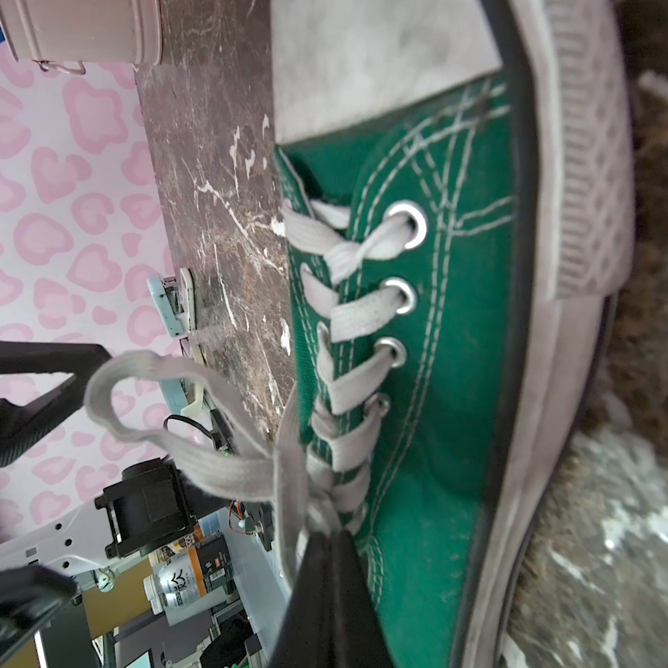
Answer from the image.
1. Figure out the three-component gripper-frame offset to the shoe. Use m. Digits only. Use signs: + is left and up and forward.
[-0.023, +0.087, +0.013]
